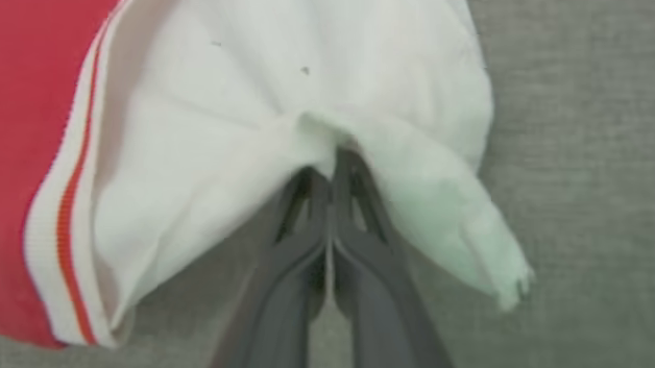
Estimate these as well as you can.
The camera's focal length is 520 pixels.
From the viewpoint of this photo, the surface at column 617, row 297 is 11 cm away.
The z-distance from the camera to the surface at column 583, row 172 is 12 cm.
Between the surface at column 617, row 297 and the surface at column 586, row 155, the distance is 3 cm.
A straight line from the surface at column 487, row 356 to the surface at column 530, row 346 would be 1 cm long.
The surface at column 583, row 172 and the surface at column 556, row 325 sit about 4 cm from each other.
The surface at column 530, row 346 has a depth from the camera of 11 cm.
The picture puts the surface at column 586, row 155 at a depth of 12 cm.
